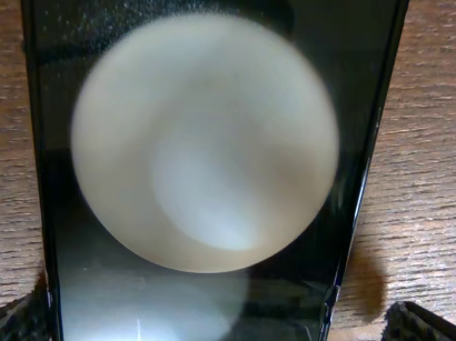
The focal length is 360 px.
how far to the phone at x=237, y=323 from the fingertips About 0.6 centimetres.
